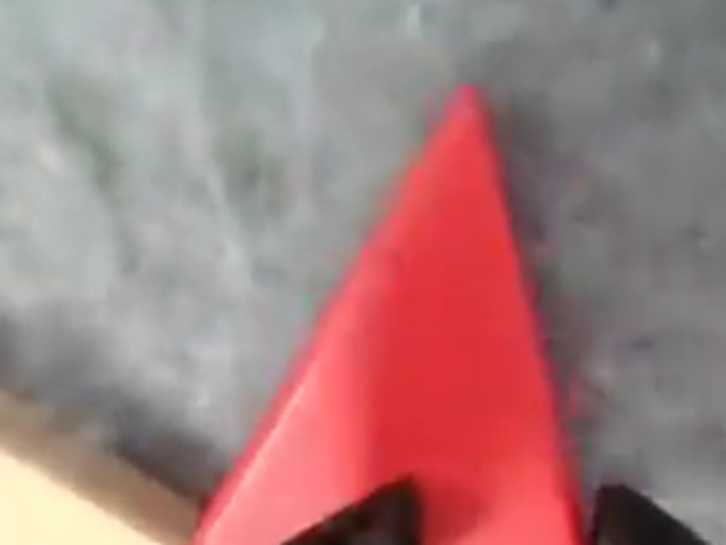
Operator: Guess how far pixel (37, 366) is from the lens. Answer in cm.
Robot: I'd estimate 13.1 cm.
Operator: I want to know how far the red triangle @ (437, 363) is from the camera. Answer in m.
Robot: About 0.121 m from the camera.
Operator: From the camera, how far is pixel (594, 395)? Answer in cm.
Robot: About 12.4 cm from the camera.
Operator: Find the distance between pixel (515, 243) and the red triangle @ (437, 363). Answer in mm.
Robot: I get 15 mm.
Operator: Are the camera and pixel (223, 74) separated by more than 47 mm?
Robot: Yes.
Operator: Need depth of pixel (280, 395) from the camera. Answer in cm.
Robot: Around 12.8 cm.
